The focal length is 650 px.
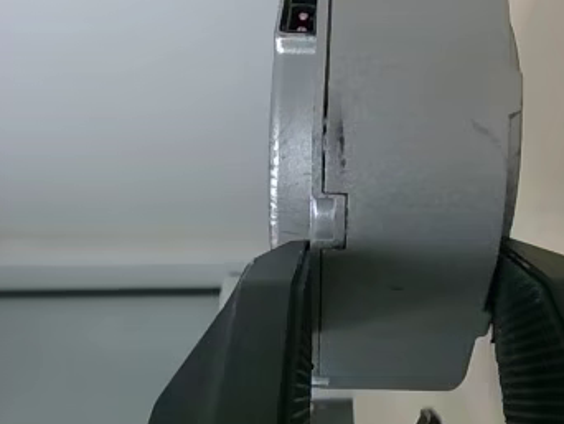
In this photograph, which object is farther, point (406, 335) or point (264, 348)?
point (406, 335)

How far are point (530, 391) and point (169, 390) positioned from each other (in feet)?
0.14

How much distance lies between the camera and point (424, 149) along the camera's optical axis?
8.6 cm

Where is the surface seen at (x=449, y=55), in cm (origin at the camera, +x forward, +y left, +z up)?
(8.9, -2.3, 2.2)

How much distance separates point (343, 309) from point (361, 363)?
1.3cm

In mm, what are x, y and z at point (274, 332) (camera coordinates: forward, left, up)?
(70, 1, -13)

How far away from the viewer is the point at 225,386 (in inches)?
2.55

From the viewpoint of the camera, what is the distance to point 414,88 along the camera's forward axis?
8.7 centimetres

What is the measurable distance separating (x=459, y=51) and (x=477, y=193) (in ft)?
0.07

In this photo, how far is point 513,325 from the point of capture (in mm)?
82

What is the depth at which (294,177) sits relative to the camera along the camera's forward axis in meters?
0.09

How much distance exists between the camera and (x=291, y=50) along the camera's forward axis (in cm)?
9.6

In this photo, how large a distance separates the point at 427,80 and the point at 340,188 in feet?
0.06

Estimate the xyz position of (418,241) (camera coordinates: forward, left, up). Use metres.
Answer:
(0.087, -0.018, -0.004)

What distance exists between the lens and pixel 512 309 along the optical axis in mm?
83

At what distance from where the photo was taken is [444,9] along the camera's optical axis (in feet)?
0.30

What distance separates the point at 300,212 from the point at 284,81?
2.0 centimetres

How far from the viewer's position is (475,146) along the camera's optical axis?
8.5 centimetres

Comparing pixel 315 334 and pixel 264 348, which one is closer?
pixel 264 348

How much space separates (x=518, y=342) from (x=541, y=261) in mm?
11
